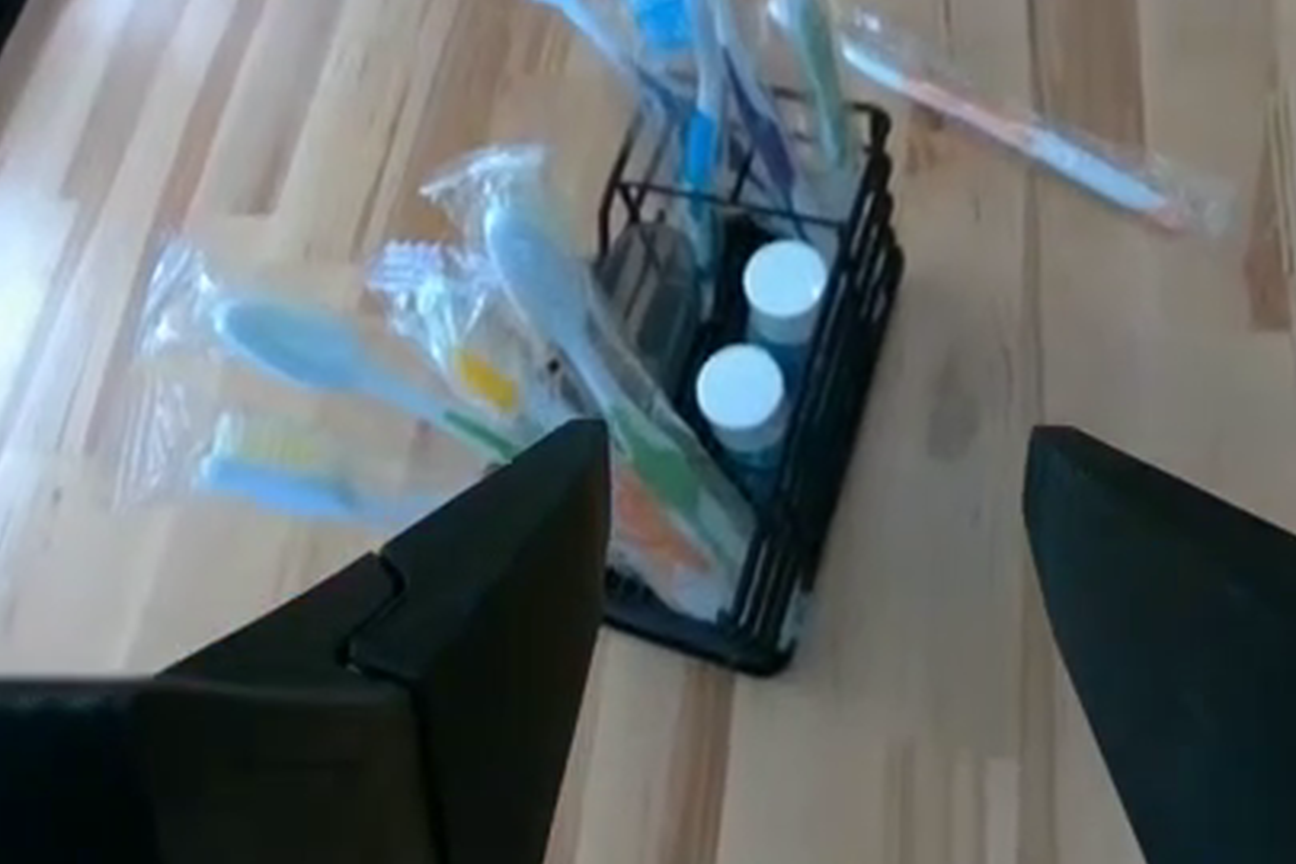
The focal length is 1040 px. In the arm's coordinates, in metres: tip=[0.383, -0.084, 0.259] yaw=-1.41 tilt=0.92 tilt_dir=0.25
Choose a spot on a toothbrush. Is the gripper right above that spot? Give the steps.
Toothbrush: at (292, 344)
Going straight down, the gripper lands at: (849, 793)
Error right in the image ≈ -0.105 m
Error up in the image ≈ 0.062 m
Image right, in the arm's axes = (cos(yaw), sin(yaw)) = (cos(-1.41), sin(-1.41)) = (0.160, -0.987)
Image up, in the arm's axes = (-sin(yaw), cos(yaw)) = (0.987, 0.160)
Move = error right * image right + error up * image up = -0.105 * (0.160, -0.987) + 0.062 * (0.987, 0.160) = (0.044, 0.114) m
Goal = tip + move = (0.383, -0.084) + (0.044, 0.114) = (0.427, 0.030) m
Length of the move = sqrt(0.044^2 + 0.114^2) = 0.122 m
Lined up (within 0.02 m)? 0.122 >= 0.02, so no
